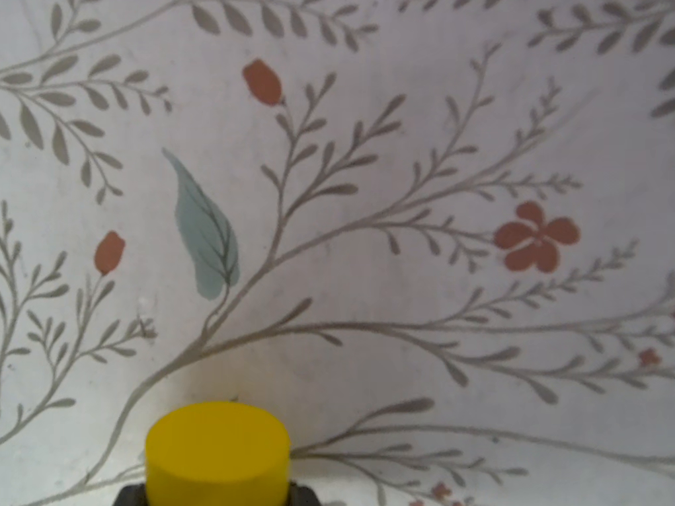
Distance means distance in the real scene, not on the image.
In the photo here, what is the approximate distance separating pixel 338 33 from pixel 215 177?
3.8 cm

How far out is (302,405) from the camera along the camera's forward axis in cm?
10.5

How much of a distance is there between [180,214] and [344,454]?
65 millimetres

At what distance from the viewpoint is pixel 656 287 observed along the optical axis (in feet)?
0.358

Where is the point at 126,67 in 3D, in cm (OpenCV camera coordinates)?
(-4.6, -3.9, 9.0)

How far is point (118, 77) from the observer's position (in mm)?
90

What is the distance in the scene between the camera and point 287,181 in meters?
0.098

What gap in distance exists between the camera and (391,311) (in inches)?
4.10

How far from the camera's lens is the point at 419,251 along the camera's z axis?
10.3cm

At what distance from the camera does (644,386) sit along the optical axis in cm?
11.2

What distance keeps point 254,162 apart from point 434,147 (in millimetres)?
37

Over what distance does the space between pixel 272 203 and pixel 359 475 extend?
0.208 ft

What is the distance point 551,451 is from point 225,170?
92mm

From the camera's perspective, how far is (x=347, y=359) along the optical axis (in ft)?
0.344

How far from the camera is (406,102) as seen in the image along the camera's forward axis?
99mm

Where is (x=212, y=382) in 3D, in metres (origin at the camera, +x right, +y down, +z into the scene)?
(-0.030, 0.029, 0.102)

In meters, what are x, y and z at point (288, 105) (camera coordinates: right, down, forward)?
(-0.011, -0.030, 0.096)

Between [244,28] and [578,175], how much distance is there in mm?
73
